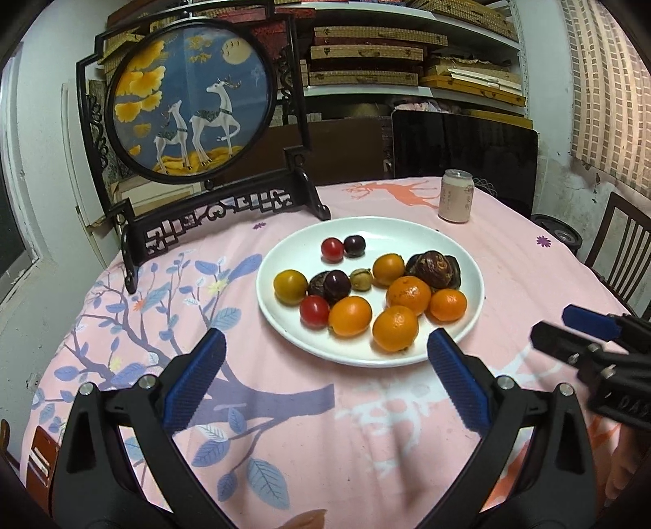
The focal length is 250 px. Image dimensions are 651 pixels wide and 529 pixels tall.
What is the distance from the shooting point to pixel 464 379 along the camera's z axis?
0.072 meters

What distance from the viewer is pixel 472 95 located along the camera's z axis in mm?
956

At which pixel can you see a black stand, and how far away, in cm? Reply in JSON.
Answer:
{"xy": [191, 97], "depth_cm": 30.2}

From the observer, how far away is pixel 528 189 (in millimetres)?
1095

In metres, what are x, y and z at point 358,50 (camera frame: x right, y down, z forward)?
(0.147, -0.929, 0.826)

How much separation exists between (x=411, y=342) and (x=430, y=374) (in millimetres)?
38

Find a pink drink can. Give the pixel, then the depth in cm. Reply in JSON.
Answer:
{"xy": [455, 195], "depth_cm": 39.1}

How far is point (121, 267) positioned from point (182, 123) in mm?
297

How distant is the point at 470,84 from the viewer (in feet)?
2.868

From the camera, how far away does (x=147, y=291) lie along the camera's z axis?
1.029 ft

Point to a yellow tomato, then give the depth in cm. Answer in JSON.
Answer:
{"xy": [290, 287], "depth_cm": 25.2}

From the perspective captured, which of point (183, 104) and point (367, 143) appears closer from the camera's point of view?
point (183, 104)

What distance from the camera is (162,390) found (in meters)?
0.062

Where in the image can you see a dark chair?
(619, 248)

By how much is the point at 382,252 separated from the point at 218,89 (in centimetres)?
37.9

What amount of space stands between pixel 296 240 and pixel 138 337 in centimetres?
25.4

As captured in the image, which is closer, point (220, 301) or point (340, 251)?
point (220, 301)

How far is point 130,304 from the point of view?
0.964ft

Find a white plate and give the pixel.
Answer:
(455,252)

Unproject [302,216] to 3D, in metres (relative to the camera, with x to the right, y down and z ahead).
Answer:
(-0.044, -0.081, 0.480)

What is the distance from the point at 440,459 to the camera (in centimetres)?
12.5

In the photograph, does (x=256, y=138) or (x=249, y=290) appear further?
(x=256, y=138)
